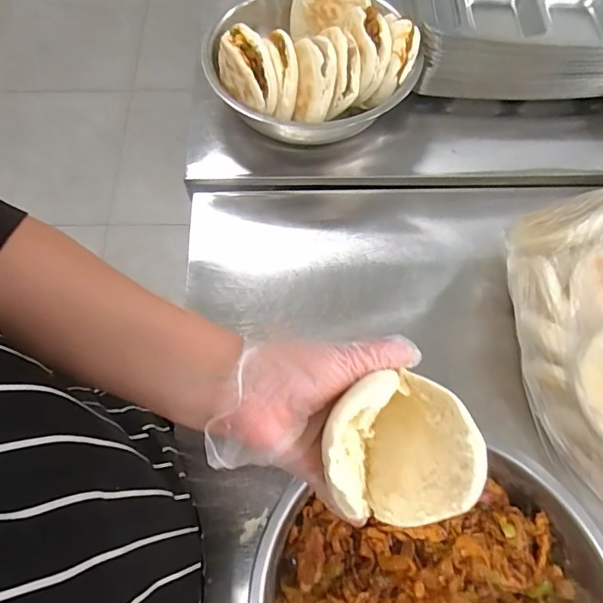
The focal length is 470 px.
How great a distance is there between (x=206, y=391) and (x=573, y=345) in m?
0.33

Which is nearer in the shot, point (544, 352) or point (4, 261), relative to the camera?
point (4, 261)

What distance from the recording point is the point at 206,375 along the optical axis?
0.903 feet

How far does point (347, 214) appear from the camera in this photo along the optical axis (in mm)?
686

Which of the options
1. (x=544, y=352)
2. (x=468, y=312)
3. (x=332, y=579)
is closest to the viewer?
(x=332, y=579)

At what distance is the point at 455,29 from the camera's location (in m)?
0.59

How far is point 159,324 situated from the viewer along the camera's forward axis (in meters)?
0.28

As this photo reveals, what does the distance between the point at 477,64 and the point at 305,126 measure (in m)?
0.25

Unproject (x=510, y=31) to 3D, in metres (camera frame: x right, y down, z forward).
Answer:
(0.293, -0.385, 0.673)

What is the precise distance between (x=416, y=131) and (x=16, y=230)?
606mm

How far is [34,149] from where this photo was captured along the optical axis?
5.846 ft

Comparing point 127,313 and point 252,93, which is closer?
point 127,313

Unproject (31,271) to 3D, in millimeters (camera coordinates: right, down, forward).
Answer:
(-168, -19, 280)

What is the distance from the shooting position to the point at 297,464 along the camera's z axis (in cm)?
30.3

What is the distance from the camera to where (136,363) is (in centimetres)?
27.8

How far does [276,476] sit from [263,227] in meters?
0.68

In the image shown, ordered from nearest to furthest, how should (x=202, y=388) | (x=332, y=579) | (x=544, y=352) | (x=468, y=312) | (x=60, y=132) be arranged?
(x=202, y=388)
(x=332, y=579)
(x=544, y=352)
(x=468, y=312)
(x=60, y=132)

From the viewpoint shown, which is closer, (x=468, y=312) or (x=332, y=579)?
(x=332, y=579)

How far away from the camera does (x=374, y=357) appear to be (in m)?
0.32

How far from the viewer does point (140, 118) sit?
1.72 metres

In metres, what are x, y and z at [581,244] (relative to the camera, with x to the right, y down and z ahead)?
(0.269, -0.058, 0.481)

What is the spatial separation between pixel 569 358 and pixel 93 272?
1.309ft

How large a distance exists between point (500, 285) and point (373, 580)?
35.5cm
